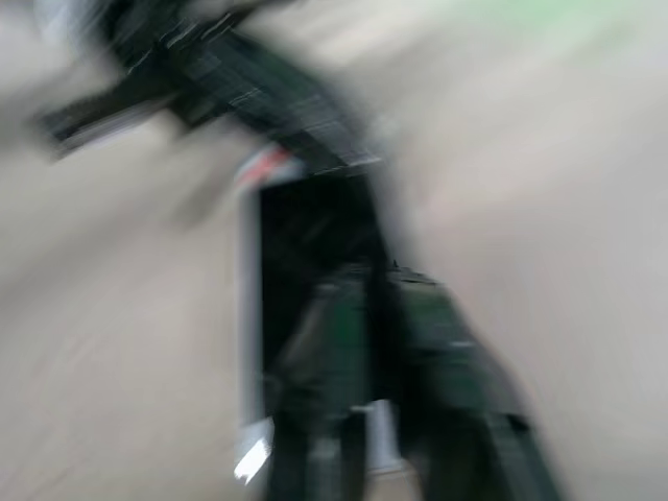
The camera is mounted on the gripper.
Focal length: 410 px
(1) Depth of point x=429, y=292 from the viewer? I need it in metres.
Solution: Approx. 0.081 metres.
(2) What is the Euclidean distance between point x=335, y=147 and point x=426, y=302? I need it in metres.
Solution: Approx. 0.057 metres.
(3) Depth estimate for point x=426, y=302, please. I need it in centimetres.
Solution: Approx. 7.6 centimetres.
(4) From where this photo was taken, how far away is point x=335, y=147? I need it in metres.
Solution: Approx. 0.115 metres.
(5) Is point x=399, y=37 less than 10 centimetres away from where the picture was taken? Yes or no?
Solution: No.
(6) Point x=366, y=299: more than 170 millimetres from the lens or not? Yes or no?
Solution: No.
